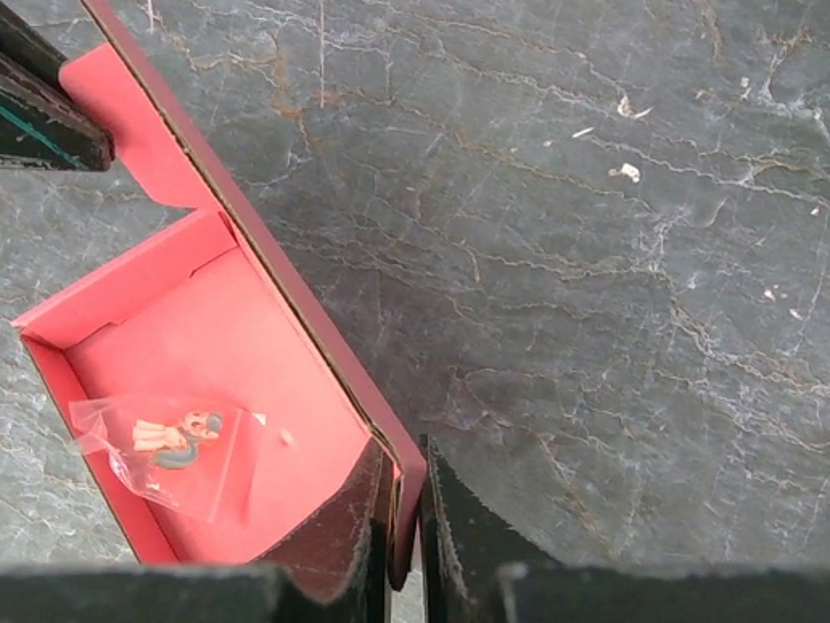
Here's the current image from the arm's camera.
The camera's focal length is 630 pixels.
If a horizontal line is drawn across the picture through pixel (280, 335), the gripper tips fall below it.
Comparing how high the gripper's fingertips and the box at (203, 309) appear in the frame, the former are lower.
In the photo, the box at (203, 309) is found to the left of the gripper.
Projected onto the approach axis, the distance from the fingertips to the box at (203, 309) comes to 0.08 meters.
